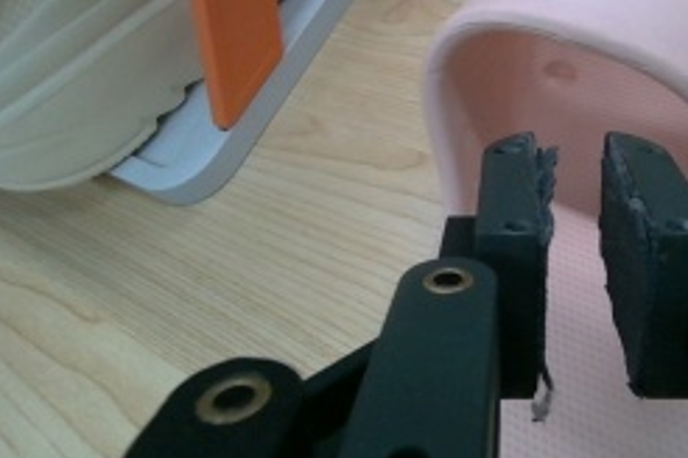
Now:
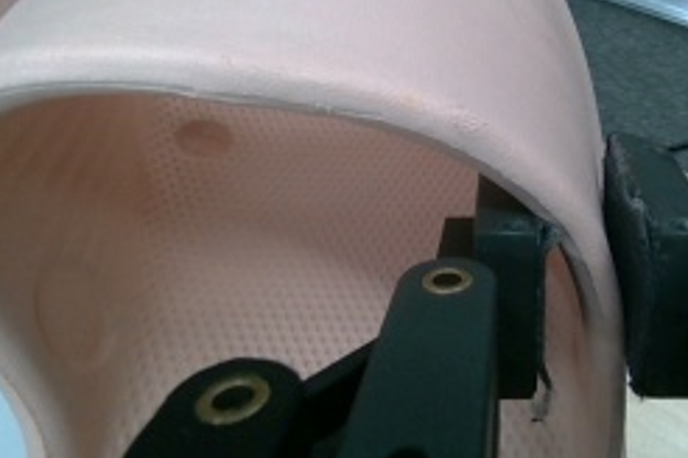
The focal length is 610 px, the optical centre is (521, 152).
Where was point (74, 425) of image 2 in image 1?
out of view
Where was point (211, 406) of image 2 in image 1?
on the gripper
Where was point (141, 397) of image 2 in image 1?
out of view
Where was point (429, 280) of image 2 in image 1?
on the gripper
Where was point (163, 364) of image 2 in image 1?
out of view
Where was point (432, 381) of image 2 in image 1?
on the gripper
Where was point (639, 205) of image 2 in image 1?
on the gripper
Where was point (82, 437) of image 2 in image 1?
out of view
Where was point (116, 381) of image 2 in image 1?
out of view
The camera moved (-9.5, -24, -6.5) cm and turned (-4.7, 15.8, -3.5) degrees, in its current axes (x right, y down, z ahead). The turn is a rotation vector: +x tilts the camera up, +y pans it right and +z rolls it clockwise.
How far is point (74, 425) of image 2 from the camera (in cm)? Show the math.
Same point in image 1: out of view, so can't triangulate
Depth by eye ≈ 11.2 cm
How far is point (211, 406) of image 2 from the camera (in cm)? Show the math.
Same point in image 1: it moves with the camera, so can't triangulate
Depth by eye ≈ 5.6 cm
